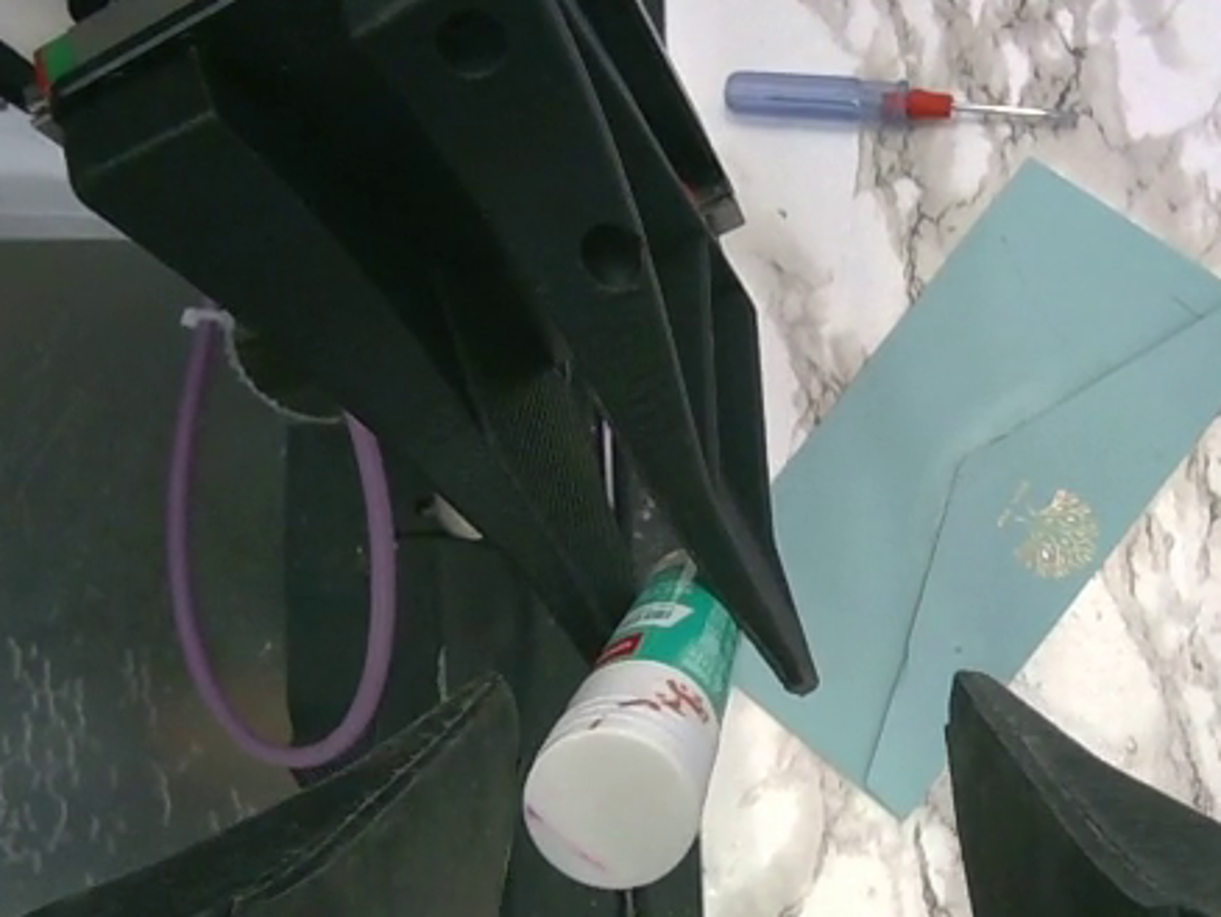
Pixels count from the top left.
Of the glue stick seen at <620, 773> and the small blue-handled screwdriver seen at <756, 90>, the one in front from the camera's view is the glue stick.
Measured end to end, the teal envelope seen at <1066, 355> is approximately 9 inches.
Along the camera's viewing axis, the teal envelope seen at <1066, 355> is 15 inches out.
